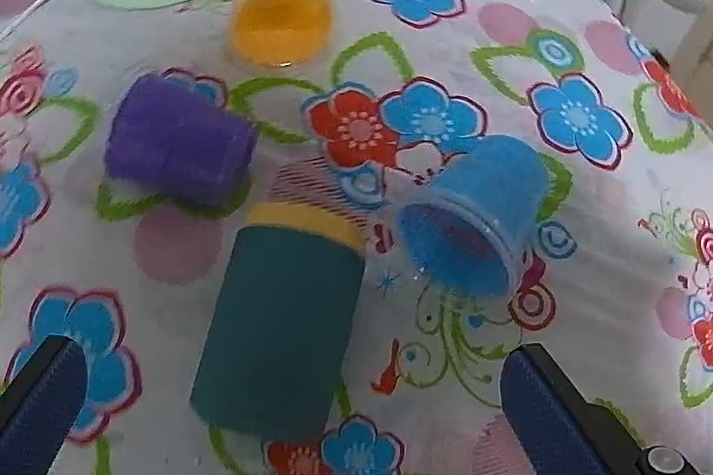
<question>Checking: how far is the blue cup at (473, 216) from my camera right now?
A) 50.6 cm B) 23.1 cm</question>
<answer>B</answer>
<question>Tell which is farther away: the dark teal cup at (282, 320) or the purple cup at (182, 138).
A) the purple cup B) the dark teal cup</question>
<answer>A</answer>
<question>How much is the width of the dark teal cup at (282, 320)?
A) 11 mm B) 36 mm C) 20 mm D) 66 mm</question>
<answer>D</answer>
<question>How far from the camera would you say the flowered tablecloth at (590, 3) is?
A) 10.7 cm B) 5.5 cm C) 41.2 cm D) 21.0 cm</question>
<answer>C</answer>
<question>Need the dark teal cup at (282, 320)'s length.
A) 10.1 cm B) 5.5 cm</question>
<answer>A</answer>
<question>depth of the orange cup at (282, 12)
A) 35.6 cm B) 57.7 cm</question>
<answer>A</answer>
